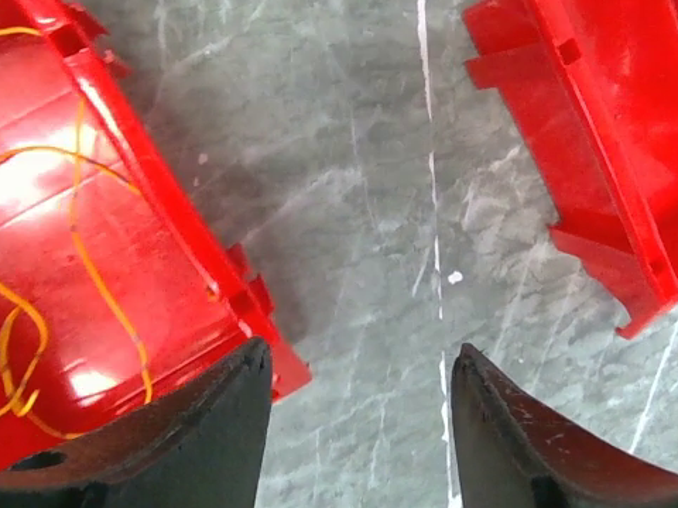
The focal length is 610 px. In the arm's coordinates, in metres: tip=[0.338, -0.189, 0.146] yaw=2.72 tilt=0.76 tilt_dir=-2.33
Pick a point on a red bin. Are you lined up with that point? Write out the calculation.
Red bin: at (673, 64)
Going straight down, the gripper lands at: (285, 267)
Error right in the image ≈ 0.191 m
Error up in the image ≈ 0.098 m
Image right, in the arm's axes = (cos(yaw), sin(yaw)) = (cos(2.72), sin(2.72)) = (-0.912, 0.409)
Image up, in the arm's axes = (-sin(yaw), cos(yaw)) = (-0.409, -0.912)
Move = error right × image right + error up × image up = 0.191 × (-0.912, 0.409) + 0.098 × (-0.409, -0.912) = (-0.214, -0.011) m
Goal = tip + move = (0.338, -0.189) + (-0.214, -0.011) = (0.124, -0.200) m
Distance to move = √((-0.214)² + (-0.011)²) = 0.214 m
Lined up (within 0.02 m)? 0.214 ≥ 0.02, so no
